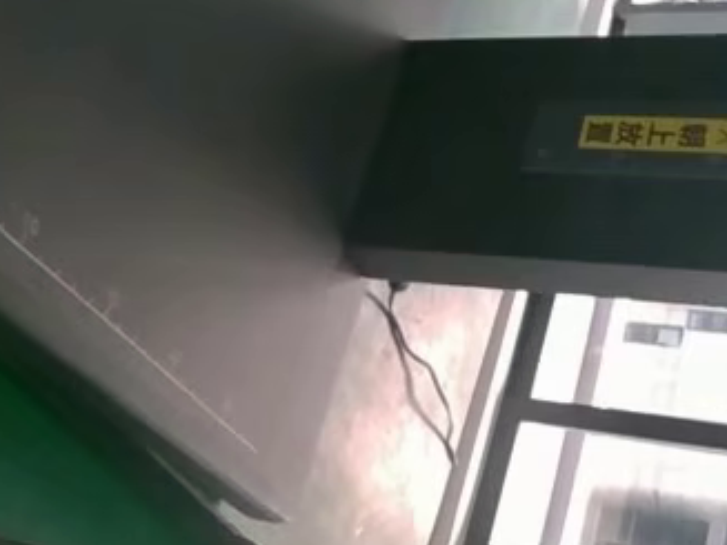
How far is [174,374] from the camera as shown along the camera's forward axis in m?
0.391

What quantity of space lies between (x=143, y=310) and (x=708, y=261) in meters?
0.270

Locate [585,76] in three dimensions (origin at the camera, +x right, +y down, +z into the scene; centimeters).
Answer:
(12.3, -10.7, 54.1)

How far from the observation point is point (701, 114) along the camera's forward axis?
0.507m

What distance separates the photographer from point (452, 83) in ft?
1.846

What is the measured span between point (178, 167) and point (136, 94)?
38 millimetres

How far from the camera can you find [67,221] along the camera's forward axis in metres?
0.326

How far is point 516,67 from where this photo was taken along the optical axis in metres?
0.556

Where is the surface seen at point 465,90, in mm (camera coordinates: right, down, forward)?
(58, -102, 558)

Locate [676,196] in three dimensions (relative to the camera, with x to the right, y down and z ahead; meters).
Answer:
(0.159, -0.037, 0.489)

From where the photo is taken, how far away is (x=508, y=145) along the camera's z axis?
53.3cm

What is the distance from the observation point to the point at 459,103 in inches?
21.83

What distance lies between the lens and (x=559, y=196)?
1.670ft

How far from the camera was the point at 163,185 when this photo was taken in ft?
1.224
